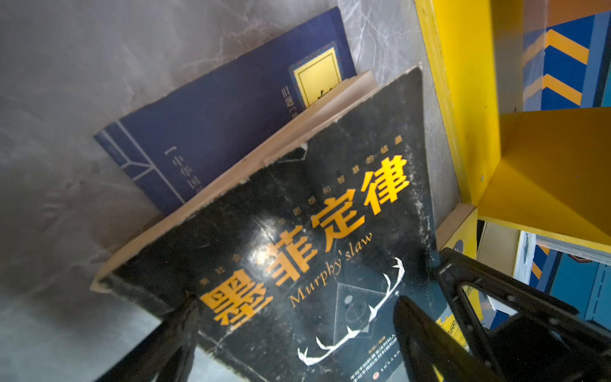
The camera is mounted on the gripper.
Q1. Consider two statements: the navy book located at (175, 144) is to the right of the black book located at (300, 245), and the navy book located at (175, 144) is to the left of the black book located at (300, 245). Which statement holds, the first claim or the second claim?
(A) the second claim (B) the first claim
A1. A

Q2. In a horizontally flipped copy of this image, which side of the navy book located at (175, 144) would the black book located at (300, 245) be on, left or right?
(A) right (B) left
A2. B

